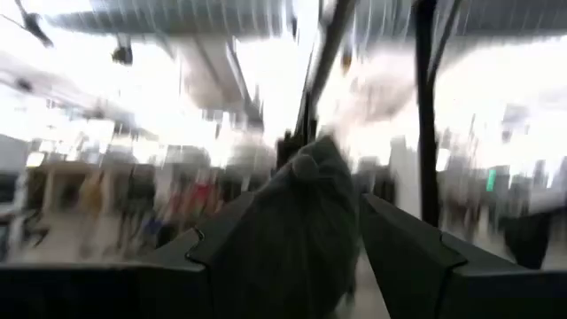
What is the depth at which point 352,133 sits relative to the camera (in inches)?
149.49

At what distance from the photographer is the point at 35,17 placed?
3068 mm

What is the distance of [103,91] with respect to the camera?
4.081m

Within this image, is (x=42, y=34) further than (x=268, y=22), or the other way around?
(x=42, y=34)

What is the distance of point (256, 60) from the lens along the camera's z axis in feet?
10.481

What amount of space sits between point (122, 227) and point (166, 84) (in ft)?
10.070

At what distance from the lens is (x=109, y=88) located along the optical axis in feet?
13.189

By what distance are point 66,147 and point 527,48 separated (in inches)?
240.91

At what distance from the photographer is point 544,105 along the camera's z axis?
2967 millimetres

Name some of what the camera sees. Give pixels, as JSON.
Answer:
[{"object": "cloth", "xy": [301, 221]}]

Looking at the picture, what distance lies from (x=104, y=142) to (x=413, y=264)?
558.7 cm

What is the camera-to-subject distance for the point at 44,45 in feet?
10.924

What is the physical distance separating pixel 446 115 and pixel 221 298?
3770mm

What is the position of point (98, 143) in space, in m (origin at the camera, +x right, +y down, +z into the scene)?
(-3.093, -0.316, 4.713)

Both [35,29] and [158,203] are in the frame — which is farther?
[158,203]

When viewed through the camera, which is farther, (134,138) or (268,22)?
(134,138)

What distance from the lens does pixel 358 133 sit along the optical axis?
3.777m

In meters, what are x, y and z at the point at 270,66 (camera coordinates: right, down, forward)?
(-0.167, -1.069, 3.219)
